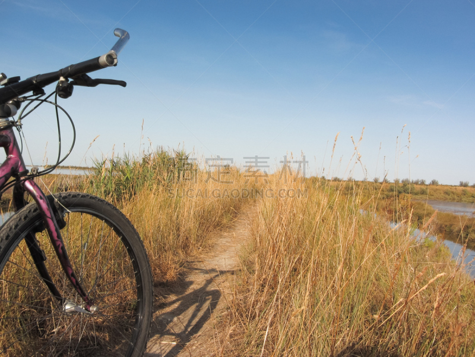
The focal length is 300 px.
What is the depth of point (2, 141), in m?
0.62
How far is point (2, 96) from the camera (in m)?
0.62
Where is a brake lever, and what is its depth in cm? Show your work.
Location: (95, 82)
Endpoints: (70, 82), (126, 83)
Apparent size = sqrt((126 - 70)^2 + (83 - 82)^2) = 56 px
True size: about 11.5 cm
Depth = focal length * true size / apparent size = 300 * 11.5 / 56 = 61.6 cm
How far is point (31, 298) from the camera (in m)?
0.86
